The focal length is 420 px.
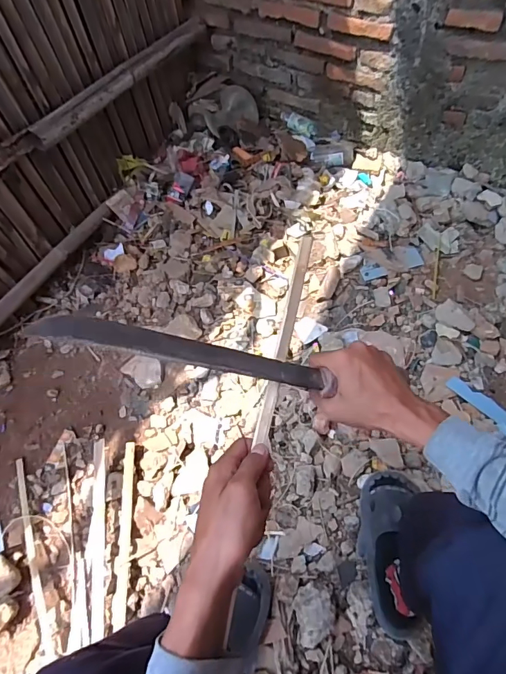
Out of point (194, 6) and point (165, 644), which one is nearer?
point (165, 644)

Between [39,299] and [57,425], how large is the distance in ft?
1.406

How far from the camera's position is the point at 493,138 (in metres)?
1.339

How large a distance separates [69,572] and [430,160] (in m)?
1.642

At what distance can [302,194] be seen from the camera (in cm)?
141.6

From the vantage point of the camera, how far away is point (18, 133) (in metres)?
1.148

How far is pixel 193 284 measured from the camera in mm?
1302

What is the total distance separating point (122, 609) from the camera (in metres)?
0.855

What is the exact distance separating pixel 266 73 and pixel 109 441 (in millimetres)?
1414

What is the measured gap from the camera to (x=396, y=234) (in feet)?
4.365

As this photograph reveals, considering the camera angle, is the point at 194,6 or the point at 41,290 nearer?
the point at 41,290

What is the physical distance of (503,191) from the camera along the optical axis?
1388mm

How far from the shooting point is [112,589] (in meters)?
0.889

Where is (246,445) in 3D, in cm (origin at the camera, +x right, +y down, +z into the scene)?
(-0.5, 11.2, 42.8)

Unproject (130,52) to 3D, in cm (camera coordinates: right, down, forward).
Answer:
(-38.2, -89.6, 136.2)

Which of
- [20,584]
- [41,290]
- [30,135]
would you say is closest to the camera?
[20,584]

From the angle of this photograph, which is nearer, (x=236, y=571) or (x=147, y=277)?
(x=236, y=571)

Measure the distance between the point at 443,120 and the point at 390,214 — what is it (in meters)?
0.370

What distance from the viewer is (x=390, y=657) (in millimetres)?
780

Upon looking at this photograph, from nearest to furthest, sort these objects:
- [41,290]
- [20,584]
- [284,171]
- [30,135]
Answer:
[20,584], [30,135], [41,290], [284,171]

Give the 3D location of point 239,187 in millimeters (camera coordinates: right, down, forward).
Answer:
(-41, -511, 1439)

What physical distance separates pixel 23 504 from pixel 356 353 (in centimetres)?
94.2

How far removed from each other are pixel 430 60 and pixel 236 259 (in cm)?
85.0
